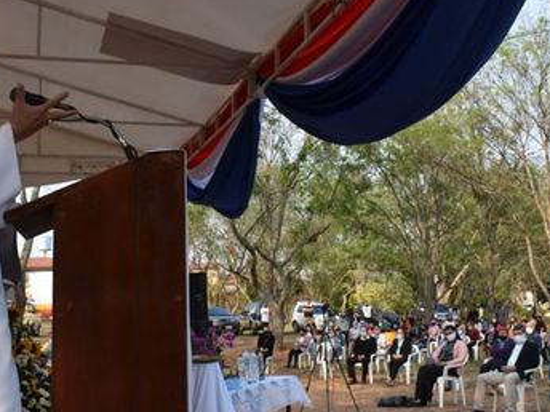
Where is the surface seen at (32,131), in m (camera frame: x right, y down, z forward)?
(-0.55, -0.17, 1.93)

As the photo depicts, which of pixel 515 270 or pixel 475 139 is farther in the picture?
pixel 515 270

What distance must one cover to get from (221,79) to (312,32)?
1.56 metres

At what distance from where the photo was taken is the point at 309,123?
17.5 ft

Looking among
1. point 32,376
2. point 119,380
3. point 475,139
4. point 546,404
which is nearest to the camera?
point 119,380

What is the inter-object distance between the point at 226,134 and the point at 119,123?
1747 millimetres

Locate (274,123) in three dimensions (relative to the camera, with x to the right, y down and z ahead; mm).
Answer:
(-20, -1987, 20723)

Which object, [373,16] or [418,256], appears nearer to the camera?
[373,16]

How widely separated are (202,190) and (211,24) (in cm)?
285

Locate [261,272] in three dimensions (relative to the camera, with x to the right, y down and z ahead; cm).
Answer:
(-46, 222, 2892)

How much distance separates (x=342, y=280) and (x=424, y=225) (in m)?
11.6

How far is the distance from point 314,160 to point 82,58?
15.4m

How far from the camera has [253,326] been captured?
115ft

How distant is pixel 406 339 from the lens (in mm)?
16051

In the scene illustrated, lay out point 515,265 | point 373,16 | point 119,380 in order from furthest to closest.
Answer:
point 515,265 → point 373,16 → point 119,380

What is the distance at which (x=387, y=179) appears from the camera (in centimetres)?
2464

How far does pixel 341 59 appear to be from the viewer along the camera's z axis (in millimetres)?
4726

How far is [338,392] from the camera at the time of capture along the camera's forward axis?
48.0ft

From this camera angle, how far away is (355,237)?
96.3 ft

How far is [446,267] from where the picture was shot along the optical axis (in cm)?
3322

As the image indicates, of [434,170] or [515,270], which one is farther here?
[515,270]

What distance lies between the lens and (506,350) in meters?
11.0

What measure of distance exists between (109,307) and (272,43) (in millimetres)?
4547
